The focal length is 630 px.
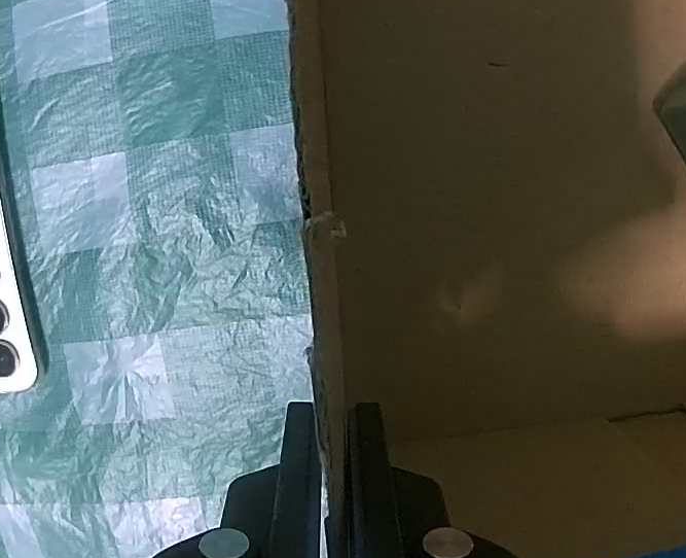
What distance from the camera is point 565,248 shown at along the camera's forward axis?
199 millimetres

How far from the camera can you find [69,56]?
185 mm

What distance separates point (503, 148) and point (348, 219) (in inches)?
2.15

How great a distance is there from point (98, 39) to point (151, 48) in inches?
0.76

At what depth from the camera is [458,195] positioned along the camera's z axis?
19.5 cm

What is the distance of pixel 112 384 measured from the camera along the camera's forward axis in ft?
0.66

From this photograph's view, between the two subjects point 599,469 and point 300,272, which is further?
point 300,272

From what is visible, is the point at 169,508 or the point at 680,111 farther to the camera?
the point at 169,508

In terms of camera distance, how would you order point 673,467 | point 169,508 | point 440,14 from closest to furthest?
point 673,467 → point 440,14 → point 169,508

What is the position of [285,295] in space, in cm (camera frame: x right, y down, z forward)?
(-1.8, 0.5, 19.9)

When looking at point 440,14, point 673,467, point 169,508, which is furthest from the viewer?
point 169,508

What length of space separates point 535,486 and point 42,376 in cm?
16.4

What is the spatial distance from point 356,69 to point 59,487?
0.18 metres

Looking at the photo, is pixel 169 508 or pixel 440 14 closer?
pixel 440 14

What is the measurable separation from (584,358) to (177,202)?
0.14 m

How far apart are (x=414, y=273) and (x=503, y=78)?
69mm

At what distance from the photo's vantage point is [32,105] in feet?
0.61

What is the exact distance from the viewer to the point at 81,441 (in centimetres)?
20.5

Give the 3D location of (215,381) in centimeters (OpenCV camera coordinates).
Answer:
(-4.2, 3.4, 20.3)

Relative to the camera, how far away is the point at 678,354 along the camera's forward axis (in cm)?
20.5

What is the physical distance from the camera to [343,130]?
190mm

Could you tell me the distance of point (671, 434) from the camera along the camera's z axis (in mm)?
186

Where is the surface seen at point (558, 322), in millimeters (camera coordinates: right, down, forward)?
(72, 15, 202)
